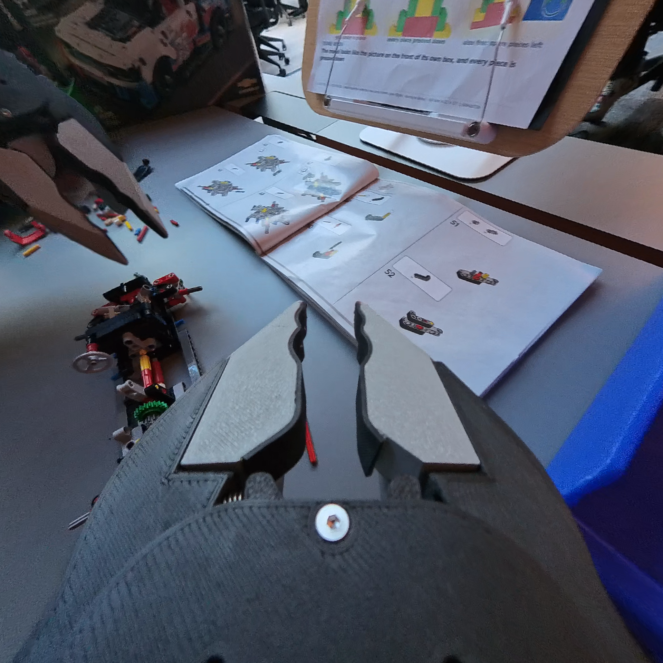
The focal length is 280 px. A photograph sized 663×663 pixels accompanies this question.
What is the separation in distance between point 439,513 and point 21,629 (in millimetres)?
283

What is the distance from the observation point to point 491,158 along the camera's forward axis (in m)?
0.35

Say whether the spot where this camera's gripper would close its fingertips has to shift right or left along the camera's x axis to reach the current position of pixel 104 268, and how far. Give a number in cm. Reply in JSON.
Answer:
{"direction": "left", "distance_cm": 29.3}

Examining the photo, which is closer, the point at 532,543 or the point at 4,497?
the point at 532,543

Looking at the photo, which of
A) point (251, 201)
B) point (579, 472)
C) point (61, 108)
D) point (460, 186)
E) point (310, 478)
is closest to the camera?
point (579, 472)

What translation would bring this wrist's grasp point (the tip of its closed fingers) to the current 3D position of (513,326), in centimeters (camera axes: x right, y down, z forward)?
(14.5, 1.0, 6.9)

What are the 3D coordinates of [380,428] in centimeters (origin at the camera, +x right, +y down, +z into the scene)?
(1.2, 2.5, 7.1)

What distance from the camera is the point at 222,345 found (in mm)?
264

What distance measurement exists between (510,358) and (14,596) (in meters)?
0.37

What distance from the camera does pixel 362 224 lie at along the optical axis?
0.30m

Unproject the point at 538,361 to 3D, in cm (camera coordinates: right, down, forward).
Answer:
(15.5, 2.3, 20.9)

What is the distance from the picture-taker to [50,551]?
19.1 centimetres

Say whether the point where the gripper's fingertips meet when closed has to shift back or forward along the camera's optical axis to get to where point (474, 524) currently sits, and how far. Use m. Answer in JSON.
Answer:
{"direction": "back", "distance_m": 0.103}

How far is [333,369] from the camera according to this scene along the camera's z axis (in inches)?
9.14

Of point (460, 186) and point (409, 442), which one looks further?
point (460, 186)

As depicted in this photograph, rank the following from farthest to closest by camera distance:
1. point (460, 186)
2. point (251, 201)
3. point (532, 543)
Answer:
point (251, 201), point (460, 186), point (532, 543)

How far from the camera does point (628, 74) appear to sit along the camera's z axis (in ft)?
4.50

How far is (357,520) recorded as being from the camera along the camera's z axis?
0.165 feet

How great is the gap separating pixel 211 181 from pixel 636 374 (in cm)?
52.0

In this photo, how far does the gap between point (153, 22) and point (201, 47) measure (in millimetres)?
82

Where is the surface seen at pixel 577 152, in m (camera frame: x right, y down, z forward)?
(0.300, -0.218, 0.339)

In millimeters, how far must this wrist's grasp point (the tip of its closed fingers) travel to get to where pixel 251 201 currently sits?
288

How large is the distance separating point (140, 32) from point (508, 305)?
2.649ft

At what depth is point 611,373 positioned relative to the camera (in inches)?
7.74

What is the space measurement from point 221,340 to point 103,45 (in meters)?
0.70

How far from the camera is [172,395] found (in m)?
0.23

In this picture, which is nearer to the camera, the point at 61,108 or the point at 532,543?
the point at 532,543
